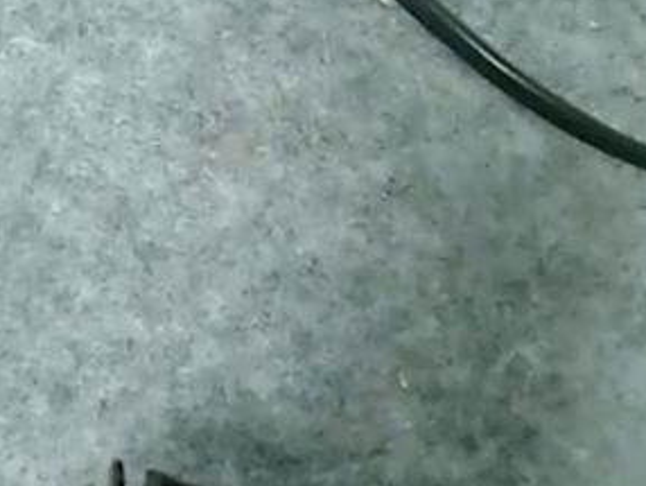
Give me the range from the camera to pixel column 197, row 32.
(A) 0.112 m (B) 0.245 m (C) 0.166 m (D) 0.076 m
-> C
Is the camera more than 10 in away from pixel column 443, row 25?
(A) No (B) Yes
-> A
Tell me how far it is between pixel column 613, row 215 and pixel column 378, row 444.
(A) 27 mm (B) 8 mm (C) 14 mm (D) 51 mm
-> D
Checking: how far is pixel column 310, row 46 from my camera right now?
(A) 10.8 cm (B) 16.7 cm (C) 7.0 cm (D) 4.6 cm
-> B
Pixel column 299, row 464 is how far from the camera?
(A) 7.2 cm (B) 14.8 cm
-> B
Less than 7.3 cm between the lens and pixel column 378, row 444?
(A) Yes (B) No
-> B
